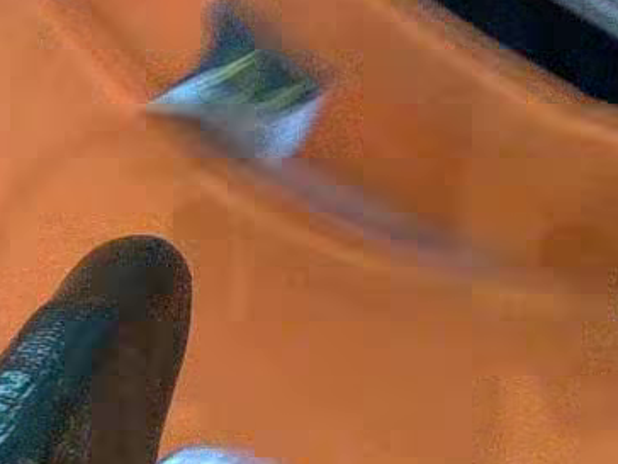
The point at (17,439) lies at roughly 6 centimeters from the camera.
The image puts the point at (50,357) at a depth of 7 centimeters.
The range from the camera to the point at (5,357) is 7 centimeters.
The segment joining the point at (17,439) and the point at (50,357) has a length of 1 centimeter.
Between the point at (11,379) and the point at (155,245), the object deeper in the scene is the point at (155,245).
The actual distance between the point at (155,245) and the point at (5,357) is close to 3 centimeters.
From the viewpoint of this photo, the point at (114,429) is 7 centimeters away.
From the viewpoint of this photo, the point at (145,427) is 8 centimeters away.
